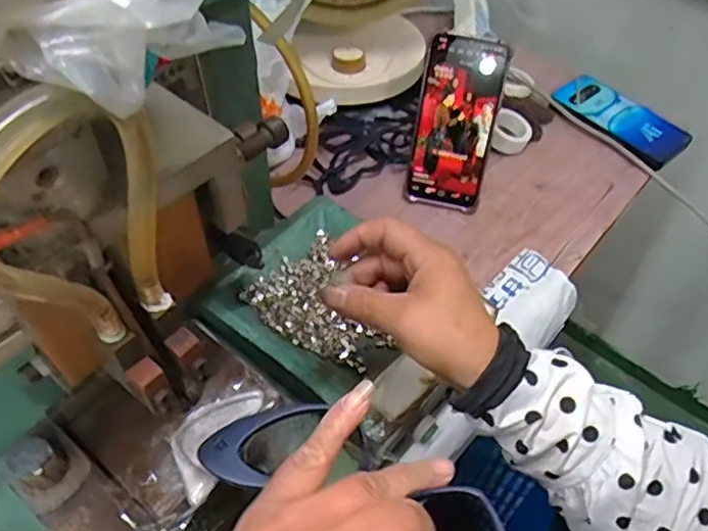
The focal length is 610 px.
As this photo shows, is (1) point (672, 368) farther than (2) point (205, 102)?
Yes

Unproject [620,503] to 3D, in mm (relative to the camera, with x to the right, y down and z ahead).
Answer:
(150, 135, 336)

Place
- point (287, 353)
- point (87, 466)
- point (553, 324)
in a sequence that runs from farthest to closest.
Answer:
point (553, 324)
point (287, 353)
point (87, 466)

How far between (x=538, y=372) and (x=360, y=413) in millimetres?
134

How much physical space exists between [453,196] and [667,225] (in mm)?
526

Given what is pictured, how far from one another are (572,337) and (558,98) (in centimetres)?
83.3

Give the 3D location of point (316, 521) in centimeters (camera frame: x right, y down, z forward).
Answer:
(-1.4, 9.8, 23.3)

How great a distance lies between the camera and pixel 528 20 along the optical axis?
3.371 ft

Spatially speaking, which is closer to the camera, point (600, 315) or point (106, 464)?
point (106, 464)

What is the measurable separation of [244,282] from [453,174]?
0.256m

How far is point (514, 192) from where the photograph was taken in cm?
67.0

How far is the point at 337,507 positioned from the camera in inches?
9.36

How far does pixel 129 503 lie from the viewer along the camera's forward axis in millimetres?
278

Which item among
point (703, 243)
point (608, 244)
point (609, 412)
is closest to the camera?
point (609, 412)

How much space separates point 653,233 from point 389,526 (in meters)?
0.934

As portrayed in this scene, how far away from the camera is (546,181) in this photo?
68.1cm

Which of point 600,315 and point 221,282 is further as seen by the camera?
point 600,315

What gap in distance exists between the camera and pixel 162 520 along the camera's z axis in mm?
273

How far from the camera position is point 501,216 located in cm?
64.8

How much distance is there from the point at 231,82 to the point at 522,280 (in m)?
0.333

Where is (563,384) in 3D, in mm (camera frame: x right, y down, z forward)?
(119, 67, 341)

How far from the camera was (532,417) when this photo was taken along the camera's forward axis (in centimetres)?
33.5

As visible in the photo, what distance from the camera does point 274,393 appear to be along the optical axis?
0.306 m
